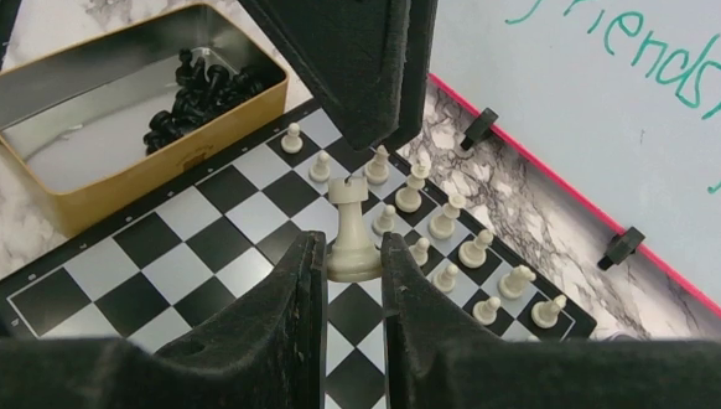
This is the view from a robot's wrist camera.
**What's the camera depth reading for the surface at 112,155 in m?**
About 0.397 m.

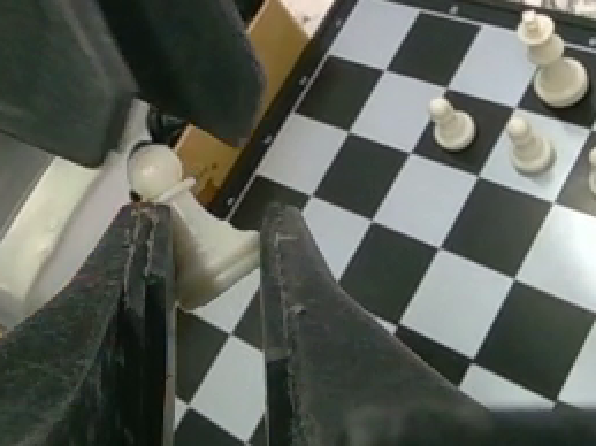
**What's the camera depth reading for the surface at 235,72 in m?**
About 0.166 m.

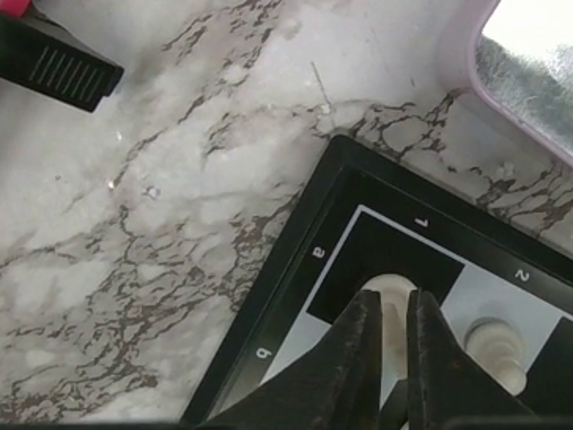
**What's the camera depth reading for the surface at 211,274 in m?**
About 0.202 m.

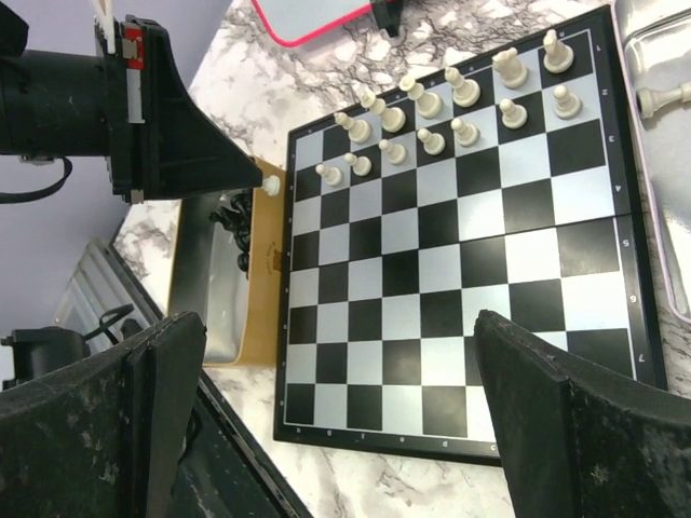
**What's the camera depth reading for the surface at 619,231 in m?**
About 0.262 m.

